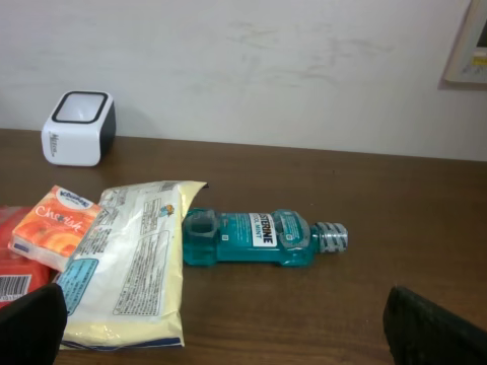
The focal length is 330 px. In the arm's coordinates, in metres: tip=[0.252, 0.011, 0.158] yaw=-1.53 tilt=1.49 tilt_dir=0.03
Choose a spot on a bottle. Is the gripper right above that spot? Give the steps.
Bottle: pixel (259, 237)
Spot straight below the gripper: below the picture
Gap right in the picture: about 0.040 m
Gap up in the picture: about 0.199 m
Picture right, in the arm's axes = (cos(yaw), sin(yaw)) = (cos(-1.53), sin(-1.53)) = (0.041, -0.999)
Picture up, in the arm's axes = (-sin(yaw), cos(yaw)) = (0.999, 0.041)
Move = gap right * picture right + gap up * picture up = 0.040 * (0.041, -0.999) + 0.199 * (0.999, 0.041) = (0.200, -0.032) m
Goal = tip + move = (0.252, 0.011) + (0.200, -0.032) = (0.452, -0.021) m
Distance to move = sqrt(0.200^2 + (-0.032)^2) = 0.203 m
Lined up (within 0.02 m)? 0.203 >= 0.02, so no
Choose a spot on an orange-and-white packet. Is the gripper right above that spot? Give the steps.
Orange-and-white packet: pixel (51, 229)
Spot straight below the gripper: below the picture
Gap right in the picture: about -0.159 m
Gap up in the picture: about 0.182 m
Picture right, in the arm's axes = (cos(yaw), sin(yaw)) = (cos(-1.53), sin(-1.53)) = (0.041, -0.999)
Picture up, in the arm's axes = (-sin(yaw), cos(yaw)) = (0.999, 0.041)
Move = gap right * picture right + gap up * picture up = -0.159 * (0.041, -0.999) + 0.182 * (0.999, 0.041) = (0.175, 0.166) m
Goal = tip + move = (0.252, 0.011) + (0.175, 0.166) = (0.427, 0.177) m
Distance to move = sqrt(0.175^2 + 0.166^2) = 0.241 m
Lined up (within 0.02 m)? 0.241 >= 0.02, so no
